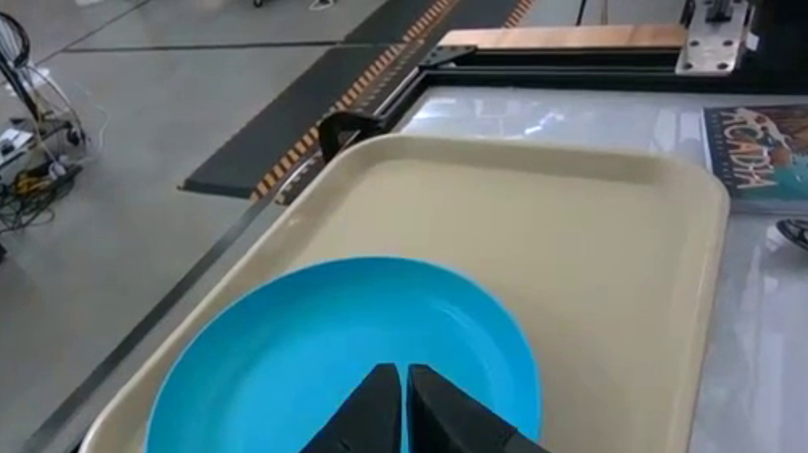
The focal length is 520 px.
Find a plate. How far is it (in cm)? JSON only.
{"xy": [355, 313], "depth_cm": 42.3}
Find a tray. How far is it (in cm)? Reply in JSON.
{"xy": [581, 228], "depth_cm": 43.4}
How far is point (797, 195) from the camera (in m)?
0.391
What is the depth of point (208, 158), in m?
2.553
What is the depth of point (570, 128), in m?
0.542
